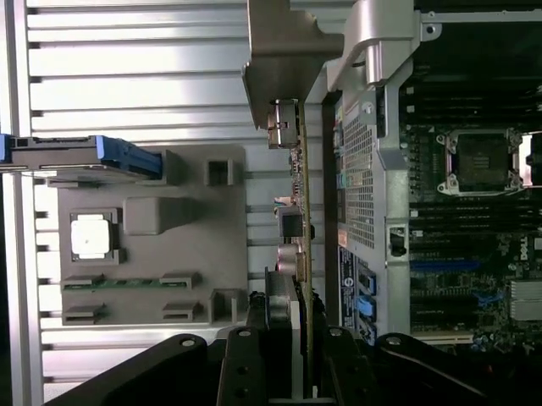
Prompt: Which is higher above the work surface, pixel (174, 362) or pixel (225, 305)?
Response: pixel (174, 362)

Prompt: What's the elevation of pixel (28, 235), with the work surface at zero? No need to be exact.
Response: 0 millimetres

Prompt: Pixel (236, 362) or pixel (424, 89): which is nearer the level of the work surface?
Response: pixel (424, 89)

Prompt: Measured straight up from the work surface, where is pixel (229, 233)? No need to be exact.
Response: 0 millimetres

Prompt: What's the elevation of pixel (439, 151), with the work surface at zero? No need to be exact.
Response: 16 millimetres

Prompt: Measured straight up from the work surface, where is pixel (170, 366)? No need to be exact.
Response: 298 millimetres

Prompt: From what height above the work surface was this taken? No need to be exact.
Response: 389 millimetres

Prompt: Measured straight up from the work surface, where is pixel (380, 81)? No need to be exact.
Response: 156 millimetres

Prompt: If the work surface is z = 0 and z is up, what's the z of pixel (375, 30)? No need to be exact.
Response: 164 millimetres

